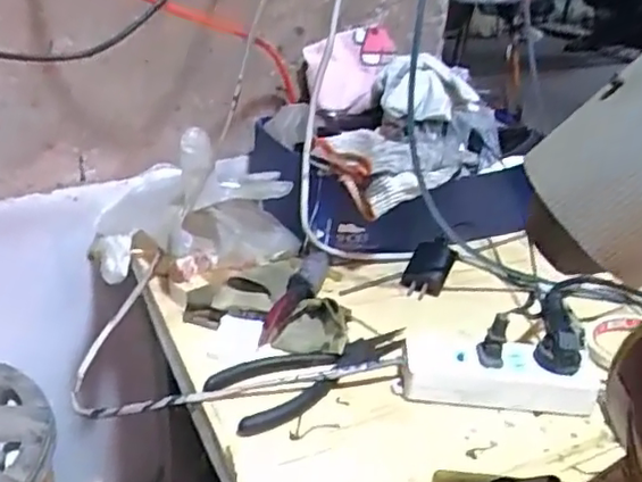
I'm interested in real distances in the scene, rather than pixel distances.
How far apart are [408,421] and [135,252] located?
34.4cm

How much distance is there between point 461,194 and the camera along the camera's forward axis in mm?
708

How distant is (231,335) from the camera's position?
0.614 metres

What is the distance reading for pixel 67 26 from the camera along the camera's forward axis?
69.2 centimetres

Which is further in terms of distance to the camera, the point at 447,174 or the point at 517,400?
the point at 447,174

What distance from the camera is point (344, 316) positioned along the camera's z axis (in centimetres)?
62.3

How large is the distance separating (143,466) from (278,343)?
0.511 meters

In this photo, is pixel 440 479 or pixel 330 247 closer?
pixel 440 479

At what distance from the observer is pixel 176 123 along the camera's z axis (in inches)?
31.37

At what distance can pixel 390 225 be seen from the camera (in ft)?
2.331

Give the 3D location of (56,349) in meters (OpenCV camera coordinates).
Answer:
(-0.333, 0.136, 0.859)

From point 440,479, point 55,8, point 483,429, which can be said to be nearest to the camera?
point 440,479

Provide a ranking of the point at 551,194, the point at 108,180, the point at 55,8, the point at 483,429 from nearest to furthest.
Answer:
the point at 551,194
the point at 483,429
the point at 55,8
the point at 108,180

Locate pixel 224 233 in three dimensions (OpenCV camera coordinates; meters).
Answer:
(-0.093, -0.007, 0.661)

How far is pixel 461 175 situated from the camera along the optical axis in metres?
0.705

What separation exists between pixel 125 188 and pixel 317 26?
30.3 cm

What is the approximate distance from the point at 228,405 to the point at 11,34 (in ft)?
1.348

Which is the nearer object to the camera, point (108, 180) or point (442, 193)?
point (442, 193)

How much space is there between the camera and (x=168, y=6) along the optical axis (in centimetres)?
63.6

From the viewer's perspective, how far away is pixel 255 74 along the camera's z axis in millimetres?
782

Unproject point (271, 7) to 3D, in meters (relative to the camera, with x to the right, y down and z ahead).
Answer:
(-0.058, -0.269, 0.786)

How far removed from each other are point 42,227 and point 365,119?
393 millimetres

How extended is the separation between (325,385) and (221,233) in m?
0.193
